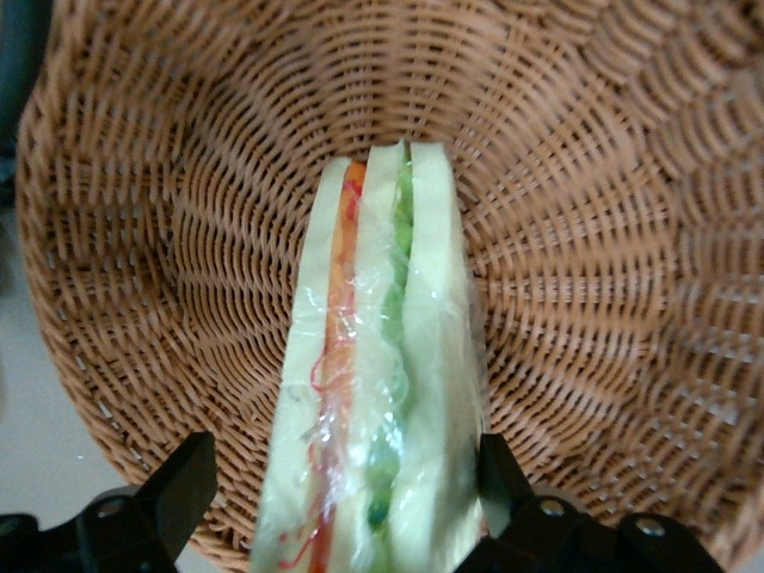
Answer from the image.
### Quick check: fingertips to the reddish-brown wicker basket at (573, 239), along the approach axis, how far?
1.9 centimetres

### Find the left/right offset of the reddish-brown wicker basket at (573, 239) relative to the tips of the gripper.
8.2 centimetres right

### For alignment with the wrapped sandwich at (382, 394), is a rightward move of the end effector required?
yes

